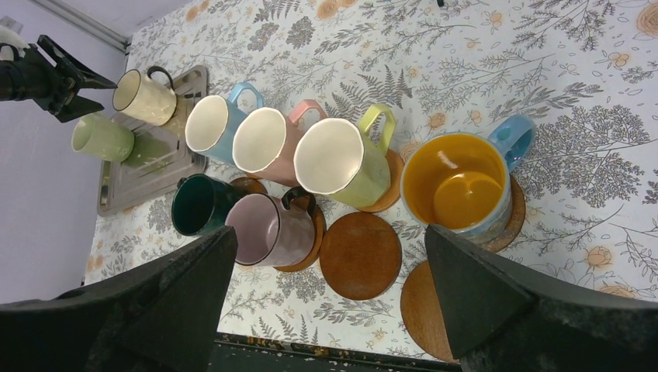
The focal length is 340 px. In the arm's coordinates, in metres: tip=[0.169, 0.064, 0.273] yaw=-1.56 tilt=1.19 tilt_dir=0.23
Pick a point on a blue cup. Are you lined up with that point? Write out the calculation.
Blue cup: pixel (216, 118)
Where the gripper would land, going straight down: (450, 259)
Gap right in the picture ≈ -0.270 m
Gap up in the picture ≈ 0.194 m
Picture right, in the arm's axes = (cos(yaw), sin(yaw)) = (cos(-1.56), sin(-1.56)) = (0.011, -1.000)
Picture up, in the arm's axes = (-sin(yaw), cos(yaw)) = (1.000, 0.011)
Move = gap right × picture right + gap up × picture up = -0.270 × (0.011, -1.000) + 0.194 × (1.000, 0.011) = (0.191, 0.272) m
New position = tip + move = (0.169, 0.064) + (0.191, 0.272) = (0.360, 0.336) m
Distance to move = √(0.191² + 0.272²) = 0.332 m
Lined up (within 0.02 m)? 0.332 ≥ 0.02, so no
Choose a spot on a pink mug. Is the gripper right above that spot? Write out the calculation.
Pink mug: pixel (291, 229)
Where the gripper would land, going straight down: (450, 259)
Gap right in the picture ≈ -0.164 m
Gap up in the picture ≈ 0.038 m
Picture right, in the arm's axes = (cos(yaw), sin(yaw)) = (cos(-1.56), sin(-1.56)) = (0.011, -1.000)
Picture up, in the arm's axes = (-sin(yaw), cos(yaw)) = (1.000, 0.011)
Move = gap right × picture right + gap up × picture up = -0.164 × (0.011, -1.000) + 0.038 × (1.000, 0.011) = (0.036, 0.164) m
New position = tip + move = (0.169, 0.064) + (0.036, 0.164) = (0.205, 0.228) m
Distance to move = √(0.036² + 0.164²) = 0.168 m
Lined up (within 0.02 m)? 0.168 ≥ 0.02, so no
